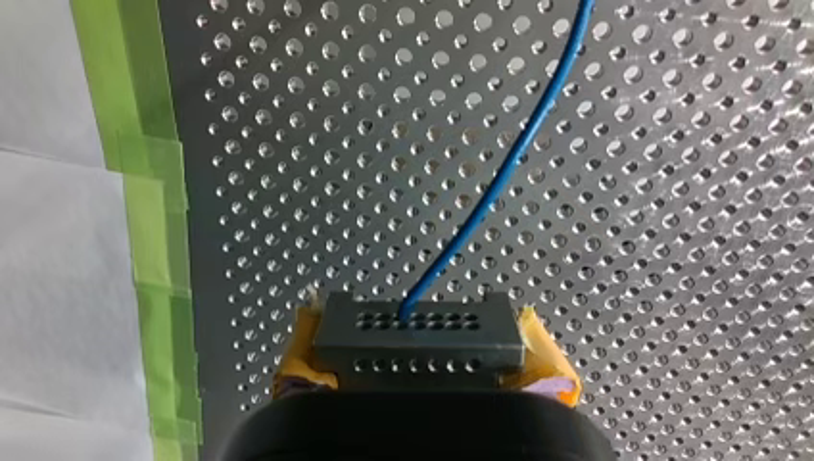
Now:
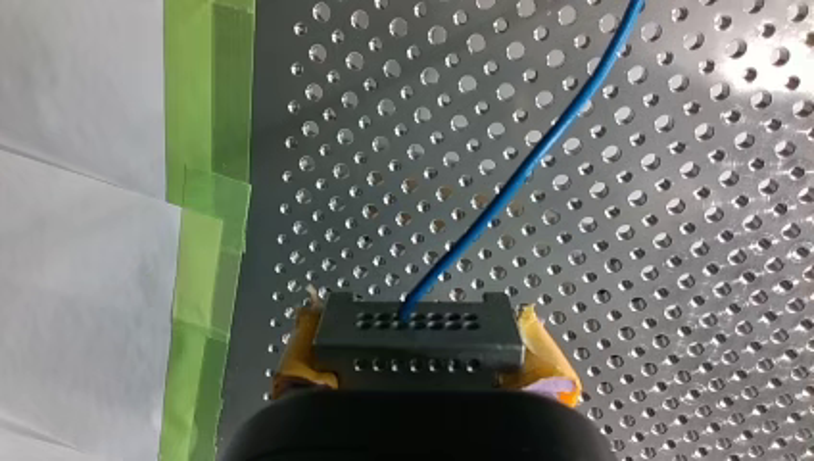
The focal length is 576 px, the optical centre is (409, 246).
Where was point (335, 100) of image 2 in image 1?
[245, 47]
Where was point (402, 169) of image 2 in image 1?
[321, 108]
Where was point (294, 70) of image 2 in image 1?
[200, 22]
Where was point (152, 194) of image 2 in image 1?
[92, 165]
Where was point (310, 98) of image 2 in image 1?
[220, 49]
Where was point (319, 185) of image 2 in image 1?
[245, 133]
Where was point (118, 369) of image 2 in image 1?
[95, 337]
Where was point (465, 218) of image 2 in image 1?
[389, 148]
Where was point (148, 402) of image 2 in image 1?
[129, 364]
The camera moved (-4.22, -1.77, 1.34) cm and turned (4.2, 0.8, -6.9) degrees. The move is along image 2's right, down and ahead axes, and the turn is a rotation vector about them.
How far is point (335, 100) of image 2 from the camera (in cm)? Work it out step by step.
Match in image 1: (245, 47)
Lens distortion: small
Corrected for the turn = (245, 47) rotated by (-4.2, -0.8, 6.9) degrees = (262, 74)
Disparity in x = 262 - 335 = -73 px
Pixels from centre = 262 - 409 = -147 px
Depth = (focal length * move right - pixels from centre * move ahead) / disparity = (576 * (-4.22) - (-147) * 1.34) / (-73) = (-2430.72 - (-196.98)) / (-73) = -2233.74 / (-73) = 30.6 cm
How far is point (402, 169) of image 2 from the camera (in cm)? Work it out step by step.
Match in image 1: (321, 108)
Lens distortion: small
Corrected for the turn = (321, 108) rotated by (-4.2, -0.8, 6.9) degrees = (329, 142)
Disparity in x = 329 - 402 = -73 px
Pixels from centre = 329 - 409 = -80 px
Depth = (focal length * move right - pixels from centre * move ahead) / disparity = (576 * (-4.22) - (-80) * 1.34) / (-73) = (-2430.72 - (-107.2)) / (-73) = -2323.52 / (-73) = 31.8 cm
